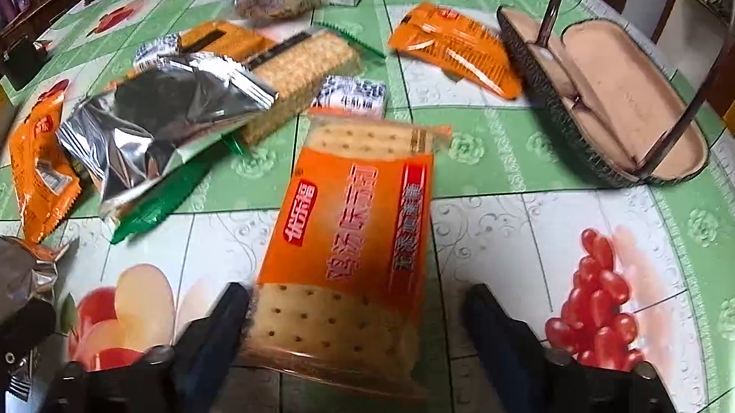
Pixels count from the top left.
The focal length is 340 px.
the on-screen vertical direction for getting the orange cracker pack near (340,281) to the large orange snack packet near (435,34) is up
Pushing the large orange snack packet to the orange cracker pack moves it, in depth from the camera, closer
